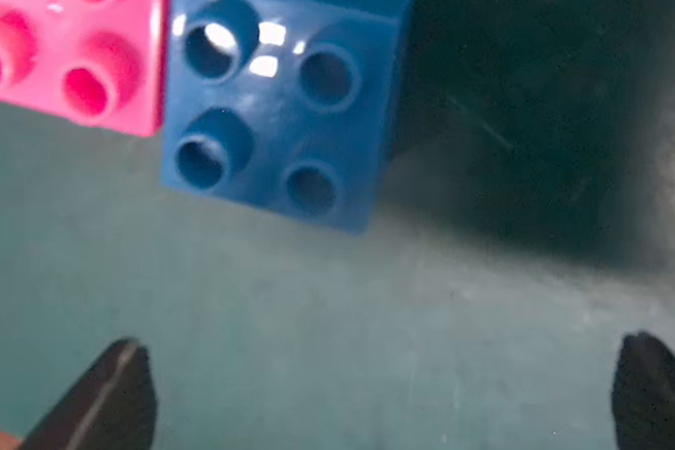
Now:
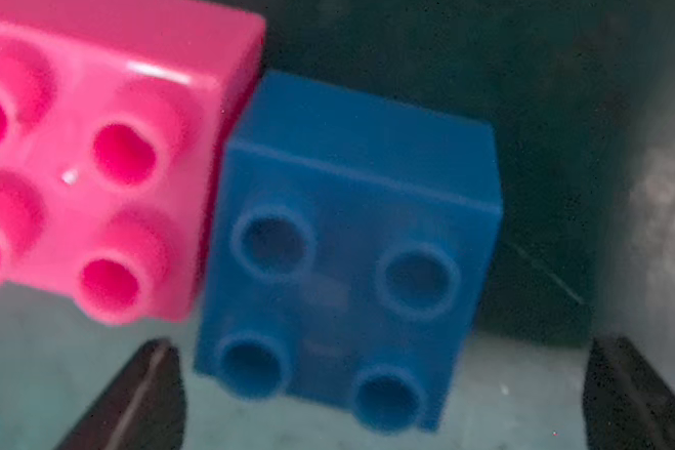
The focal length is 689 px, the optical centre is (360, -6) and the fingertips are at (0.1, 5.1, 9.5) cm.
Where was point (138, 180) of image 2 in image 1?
out of view
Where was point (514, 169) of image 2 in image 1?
[435, 19]
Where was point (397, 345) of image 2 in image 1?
[315, 139]
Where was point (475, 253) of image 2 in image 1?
[377, 58]
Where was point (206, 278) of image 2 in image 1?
[167, 97]
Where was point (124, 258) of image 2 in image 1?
[94, 68]
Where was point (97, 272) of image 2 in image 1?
[74, 80]
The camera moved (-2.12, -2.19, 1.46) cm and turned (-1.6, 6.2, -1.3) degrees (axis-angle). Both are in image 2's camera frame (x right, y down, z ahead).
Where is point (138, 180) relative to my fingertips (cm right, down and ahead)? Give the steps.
Same point in image 1: out of view, so can't triangulate
Depth ≈ 7.6 cm
Right of the camera ≈ -2.5 cm
Down from the camera ≈ 1.9 cm
Offset = (right, down, depth) − fingertips = (-2.5, 1.9, 7.6) − (0.1, 5.1, 9.5) = (-2.6, -3.2, -1.9) cm
Between the fingers? no
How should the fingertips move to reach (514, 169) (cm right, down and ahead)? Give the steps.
Same point in image 1: (435, 19)
Lens distortion: small
Without the rotation = (435, 19) rotated by (1.6, -6.2, 1.3) degrees = (360, 0)
Parallax in y = 0 − 169 = -169 px
Pixels from centre = 0 − (-6) = 6 px
Depth = (focal length × move down − pixels from centre × move ahead) ÷ parallax = (689 × (-2.19) − 6 × 1.46) ÷ (-169) = (-1508.91 − 8.76) ÷ (-169) = -1517.67 ÷ (-169) = 9.0 cm
Right of the camera ≈ 2.0 cm
Down from the camera ≈ 2.1 cm
Offset = (right, down, depth) − fingertips = (2.0, 2.1, 9.0) − (0.1, 5.1, 9.5) = (1.9, -3.0, -0.5) cm
Between the fingers? no
